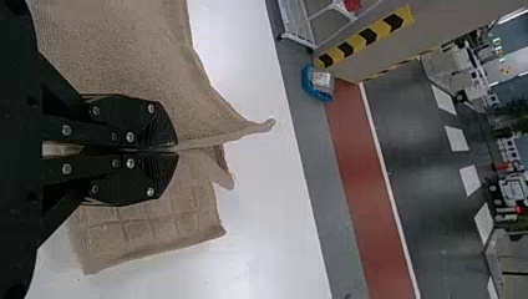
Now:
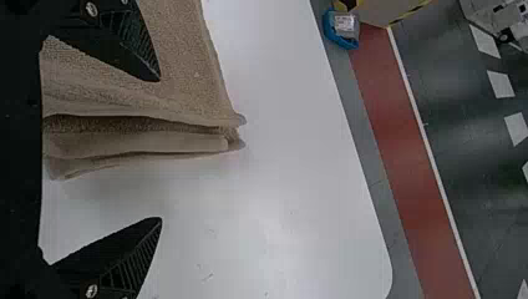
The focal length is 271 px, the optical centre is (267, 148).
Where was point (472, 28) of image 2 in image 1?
[433, 88]
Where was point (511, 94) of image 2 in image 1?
[465, 148]
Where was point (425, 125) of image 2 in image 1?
[389, 174]
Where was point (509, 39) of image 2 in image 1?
[464, 99]
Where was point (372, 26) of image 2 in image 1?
[347, 82]
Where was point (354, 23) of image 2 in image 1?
[329, 79]
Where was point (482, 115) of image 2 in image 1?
[440, 166]
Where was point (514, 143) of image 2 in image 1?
[468, 194]
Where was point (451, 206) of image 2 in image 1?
[409, 252]
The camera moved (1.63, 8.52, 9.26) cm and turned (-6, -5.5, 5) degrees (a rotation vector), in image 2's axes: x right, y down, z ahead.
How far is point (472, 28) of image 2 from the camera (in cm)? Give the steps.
Match in image 1: (433, 88)
Lens distortion: small
Without the rotation = (433, 88) rotated by (6, 5.5, -5) degrees = (470, 35)
Parallax in y = 35 - 28 = 7 px, too small to triangulate
Depth ≈ 528.8 cm
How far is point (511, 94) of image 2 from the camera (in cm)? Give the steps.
Match in image 1: (465, 148)
Lens distortion: small
Without the rotation = (465, 148) rotated by (6, 5.5, -5) degrees = (508, 98)
Parallax in y = 98 - 94 = 4 px, too small to triangulate
Depth ≈ 602.9 cm
